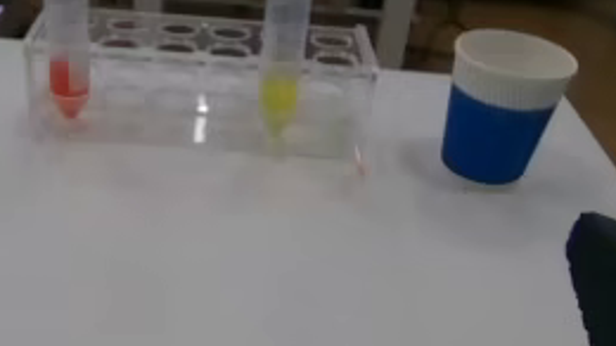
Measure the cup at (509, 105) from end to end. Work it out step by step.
Physical size ≈ 10.1 cm
Edge pixels: (499, 183), (519, 35)
Size in the image = √((519 − 499)² + (183 − 35)²) = 149 px
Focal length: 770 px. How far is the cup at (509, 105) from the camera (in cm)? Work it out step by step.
Depth = focal length × physical size / size in the image = 770 × 10.1 / 149 = 52.2 cm
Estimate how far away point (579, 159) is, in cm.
58.4
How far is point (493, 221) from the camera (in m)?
0.514
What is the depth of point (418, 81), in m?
0.682
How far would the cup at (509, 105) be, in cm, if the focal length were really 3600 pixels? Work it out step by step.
Depth = focal length × physical size / size in the image = 3600 × 10.1 / 149 = 244.0 cm
